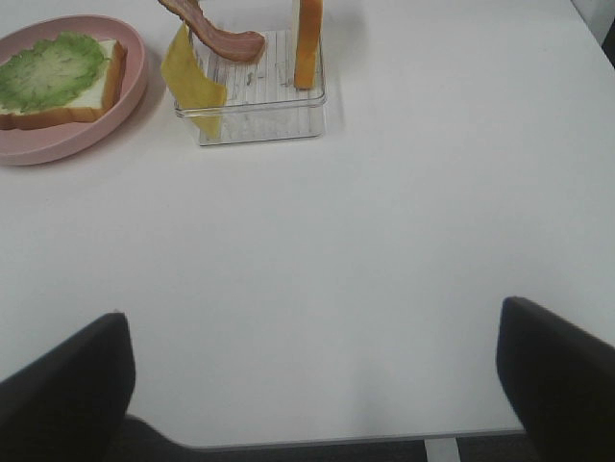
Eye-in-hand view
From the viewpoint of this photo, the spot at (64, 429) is 8.9 cm away.
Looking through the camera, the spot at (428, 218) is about 38.4 cm away.
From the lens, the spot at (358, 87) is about 47.9 cm away.
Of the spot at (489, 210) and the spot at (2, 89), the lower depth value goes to the spot at (489, 210).
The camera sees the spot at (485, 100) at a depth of 45.4 cm.
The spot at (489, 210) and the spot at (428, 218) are 4.9 cm apart.
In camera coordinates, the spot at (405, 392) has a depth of 30.9 cm.
